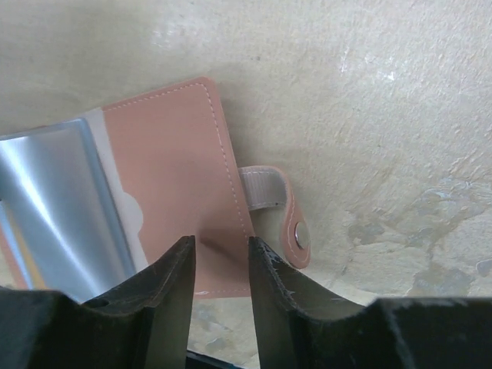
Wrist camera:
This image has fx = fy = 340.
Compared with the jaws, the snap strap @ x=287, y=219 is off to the right.
